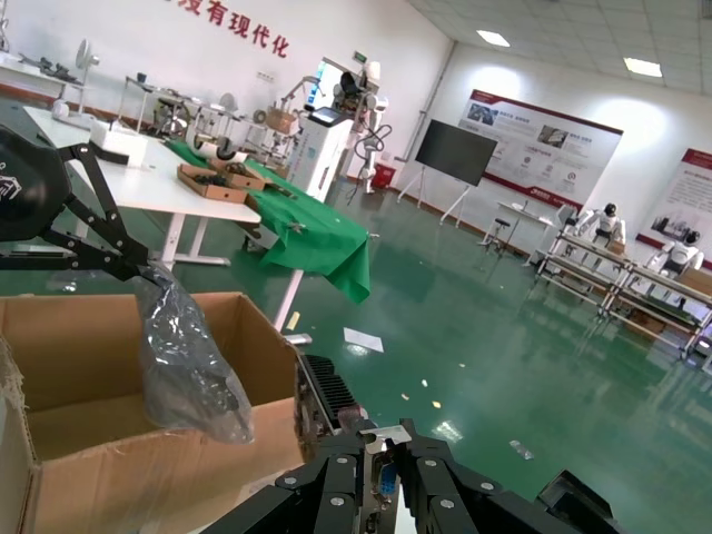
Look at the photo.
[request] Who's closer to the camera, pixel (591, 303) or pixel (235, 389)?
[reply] Pixel (235, 389).
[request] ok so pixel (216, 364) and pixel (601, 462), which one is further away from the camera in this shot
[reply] Pixel (601, 462).
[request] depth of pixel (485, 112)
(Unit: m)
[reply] 7.07m.
